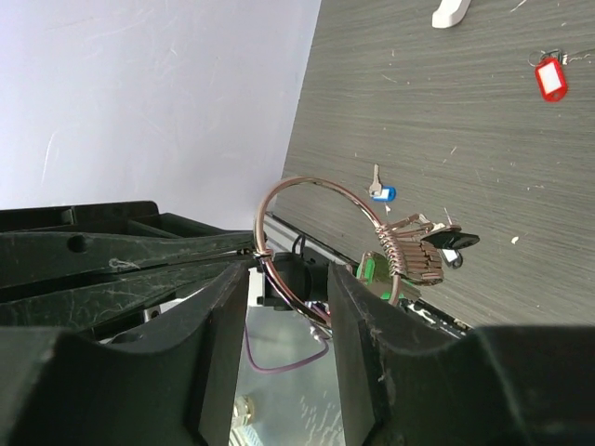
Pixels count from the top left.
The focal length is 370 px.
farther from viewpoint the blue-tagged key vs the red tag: The blue-tagged key.
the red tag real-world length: 4.8 centimeters.
